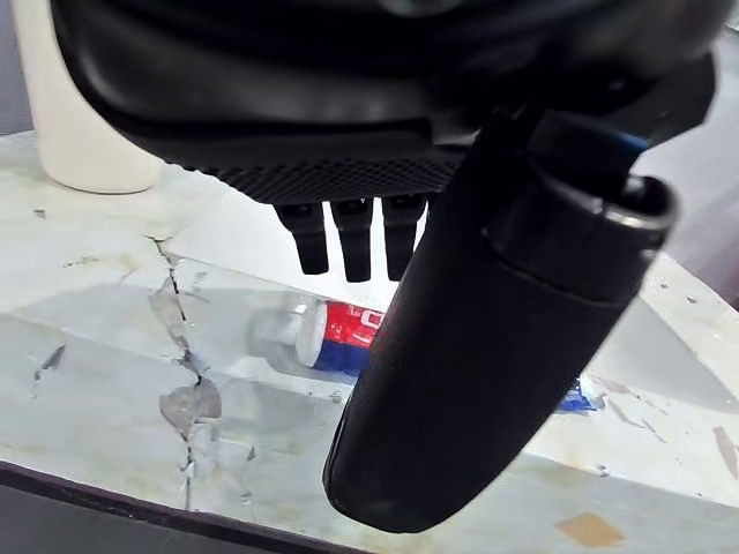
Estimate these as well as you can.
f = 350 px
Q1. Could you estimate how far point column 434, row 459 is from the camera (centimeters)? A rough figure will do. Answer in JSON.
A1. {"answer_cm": 6}

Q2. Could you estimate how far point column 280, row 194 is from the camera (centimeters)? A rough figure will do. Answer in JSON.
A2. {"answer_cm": 8}

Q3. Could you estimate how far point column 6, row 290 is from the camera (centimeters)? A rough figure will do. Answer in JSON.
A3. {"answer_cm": 16}

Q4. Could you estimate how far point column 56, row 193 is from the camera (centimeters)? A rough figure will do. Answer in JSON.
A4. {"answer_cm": 23}

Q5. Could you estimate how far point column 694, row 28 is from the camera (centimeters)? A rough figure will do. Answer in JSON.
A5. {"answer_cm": 4}

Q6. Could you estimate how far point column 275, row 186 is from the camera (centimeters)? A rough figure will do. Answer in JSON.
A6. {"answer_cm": 7}

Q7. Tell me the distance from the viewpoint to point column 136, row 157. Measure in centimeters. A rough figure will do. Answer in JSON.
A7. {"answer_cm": 24}

